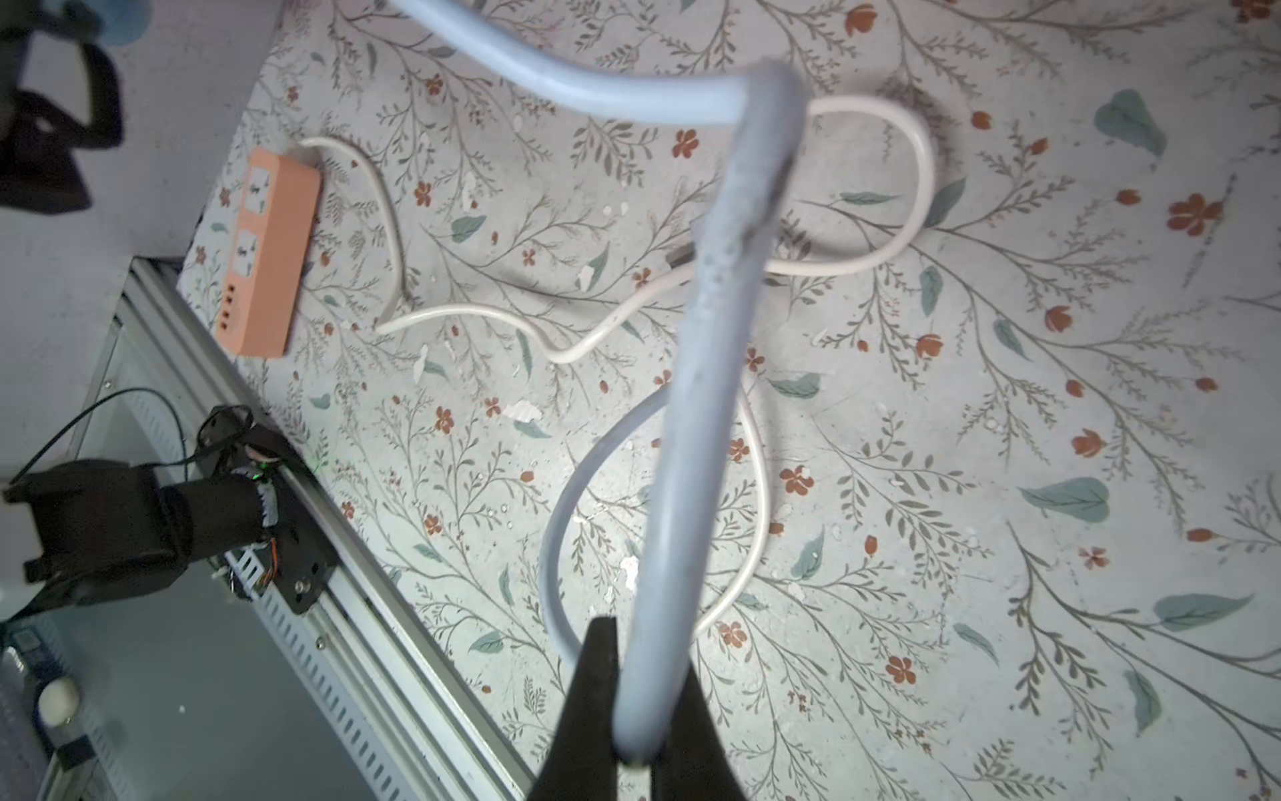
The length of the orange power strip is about 16 cm.
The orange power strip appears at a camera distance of 36 cm.
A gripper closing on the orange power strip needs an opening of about 6 cm.
